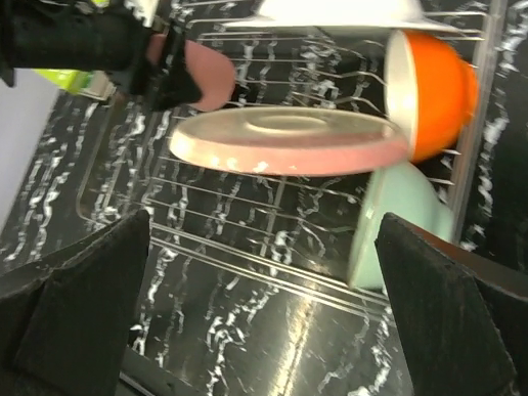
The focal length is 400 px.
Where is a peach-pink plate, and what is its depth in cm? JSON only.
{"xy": [281, 140], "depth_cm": 29.3}
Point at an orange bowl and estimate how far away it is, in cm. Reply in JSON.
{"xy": [431, 84], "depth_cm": 29.8}
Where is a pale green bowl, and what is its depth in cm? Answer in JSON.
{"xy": [399, 190], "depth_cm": 28.8}
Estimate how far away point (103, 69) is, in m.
0.39
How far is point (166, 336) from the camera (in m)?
0.49
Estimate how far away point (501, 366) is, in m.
0.07
